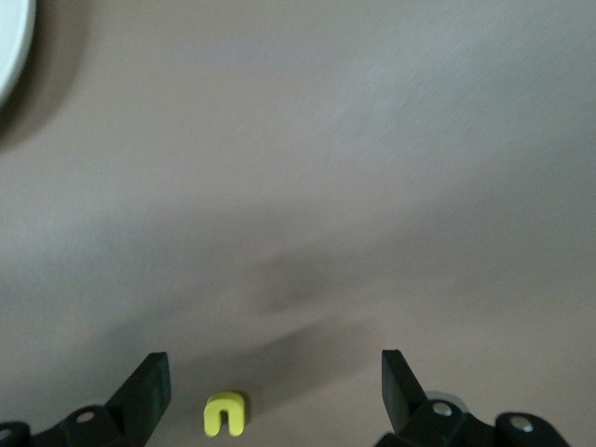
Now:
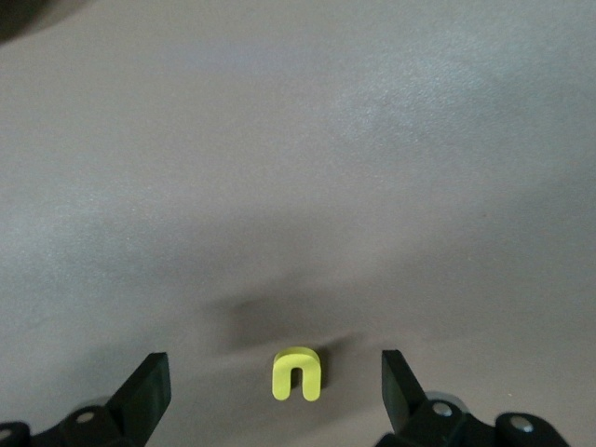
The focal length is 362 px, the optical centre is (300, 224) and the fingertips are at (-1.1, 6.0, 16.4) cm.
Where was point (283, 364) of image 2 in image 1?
[212, 407]
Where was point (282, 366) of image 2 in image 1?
[211, 409]
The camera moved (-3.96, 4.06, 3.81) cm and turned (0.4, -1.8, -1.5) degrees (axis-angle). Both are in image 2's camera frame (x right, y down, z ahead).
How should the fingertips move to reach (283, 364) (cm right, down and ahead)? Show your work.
Match in image 1: (212, 407)
Lens distortion: small
With the camera's turn undone = (212, 407) rotated by (-0.4, 1.8, 1.5) degrees = (219, 407)
Disparity in x = 219 - 283 = -64 px
Pixels from centre = 219 - 300 = -81 px
Depth = (focal length * move right - pixels from centre * move ahead) / disparity = (362 * (-3.96) - (-81) * 3.81) / (-64) = (-1433.52 - (-308.61)) / (-64) = -1124.91 / (-64) = 17.6 cm
Right of the camera = (x - centre x) * depth / focal length = (283 - 300) * 17.6 / 362 = -0.8 cm
Down from the camera = (y - centre y) * depth / focal length = (364 - 224) * 17.6 / 362 = 6.8 cm
From the fingertips = (right, down, depth) - fingertips = (-0.8, 6.8, 17.6) - (-1.1, 6.0, 16.4) = (0.3, 0.8, 1.2) cm
Between the fingers? maybe
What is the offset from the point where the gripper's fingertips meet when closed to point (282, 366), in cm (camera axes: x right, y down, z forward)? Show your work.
Match in image 1: (211, 409)
Lens distortion: small
With the camera's turn undone = (211, 409) rotated by (-0.4, 1.8, 1.5) degrees = (218, 409)
Disparity in x = 218 - 282 = -64 px
Pixels from centre = 218 - 300 = -82 px
Depth = (focal length * move right - pixels from centre * move ahead) / disparity = (362 * (-3.96) - (-82) * 3.81) / (-64) = (-1433.52 - (-312.42)) / (-64) = -1121.1 / (-64) = 17.5 cm
Right of the camera = (x - centre x) * depth / focal length = (282 - 300) * 17.5 / 362 = -0.9 cm
Down from the camera = (y - centre y) * depth / focal length = (366 - 224) * 17.5 / 362 = 6.9 cm
From the fingertips = (right, down, depth) - fingertips = (-0.9, 6.9, 17.5) - (-1.1, 6.0, 16.4) = (0.2, 0.9, 1.1) cm
Between the fingers? maybe
